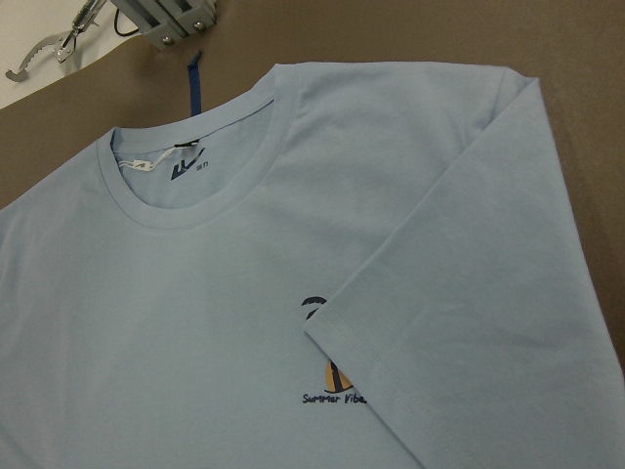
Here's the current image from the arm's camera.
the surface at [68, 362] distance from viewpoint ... 35 centimetres.
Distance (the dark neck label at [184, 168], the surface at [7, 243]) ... 20 centimetres.
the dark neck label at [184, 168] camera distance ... 36 centimetres.
